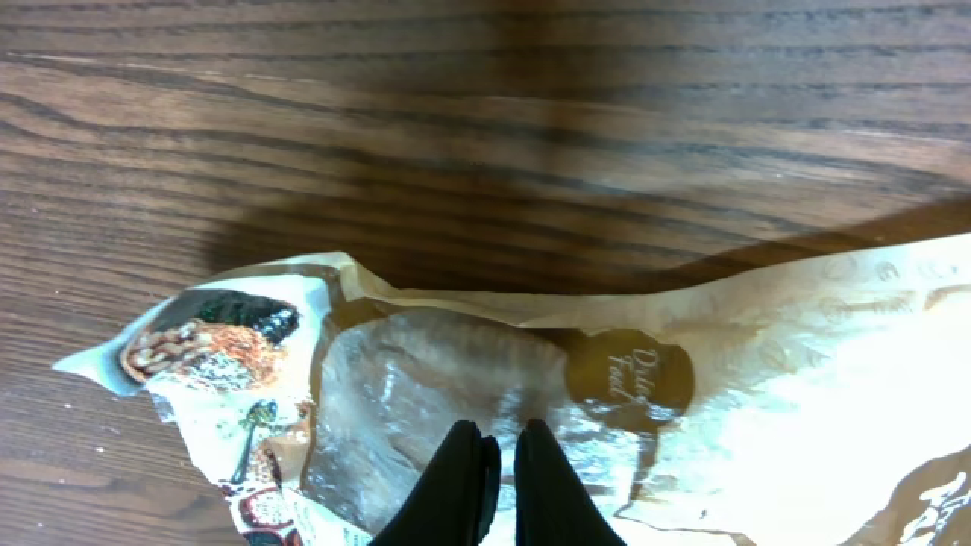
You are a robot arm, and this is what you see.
1. From this vantage point, how far off is the packet?
A. 198 mm B. 98 mm
B. 98 mm
2. To aim at the packet, where should the TCP go, across and up or down?
A. 53 mm to the right; 7 mm up B. 53 mm to the left; 7 mm up
A. 53 mm to the right; 7 mm up
